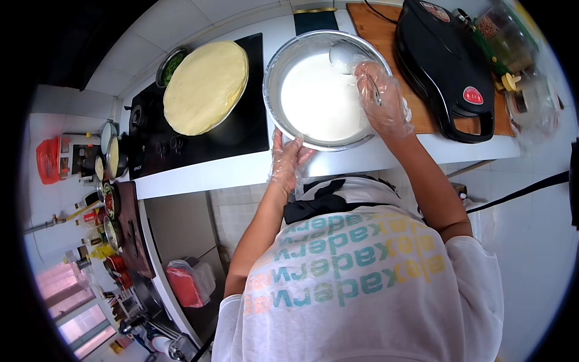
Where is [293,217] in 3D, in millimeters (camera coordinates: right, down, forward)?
(-15, 53, 295)

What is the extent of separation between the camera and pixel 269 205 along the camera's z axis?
33.8 cm

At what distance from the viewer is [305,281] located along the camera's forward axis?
17.2 cm

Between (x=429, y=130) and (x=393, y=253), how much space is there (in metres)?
0.41

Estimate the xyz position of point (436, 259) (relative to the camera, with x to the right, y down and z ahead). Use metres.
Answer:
(0.138, 0.077, 0.144)

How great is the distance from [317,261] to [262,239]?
160mm

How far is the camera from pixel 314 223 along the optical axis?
259mm

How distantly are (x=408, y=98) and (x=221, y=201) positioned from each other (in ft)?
4.68

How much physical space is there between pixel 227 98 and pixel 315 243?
1.255 ft

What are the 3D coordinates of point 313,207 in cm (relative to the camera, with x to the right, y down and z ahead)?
(1.6, 3.5, 28.3)

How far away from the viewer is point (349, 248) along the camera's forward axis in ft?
0.60

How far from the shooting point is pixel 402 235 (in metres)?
0.17

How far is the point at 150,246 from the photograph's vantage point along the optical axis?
2.127 ft

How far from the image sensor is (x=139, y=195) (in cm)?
63.3

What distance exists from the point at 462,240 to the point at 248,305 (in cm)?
28.7

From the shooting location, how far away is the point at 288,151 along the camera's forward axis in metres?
0.36

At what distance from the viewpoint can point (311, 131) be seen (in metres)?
0.43
